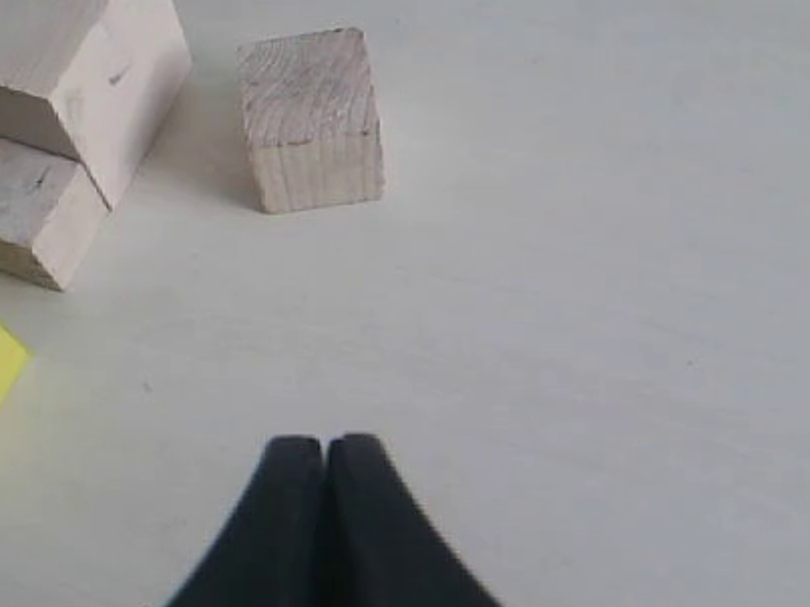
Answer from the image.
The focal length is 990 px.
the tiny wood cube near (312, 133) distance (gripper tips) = 25.0 centimetres.
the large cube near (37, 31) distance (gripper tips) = 27.8 centimetres.
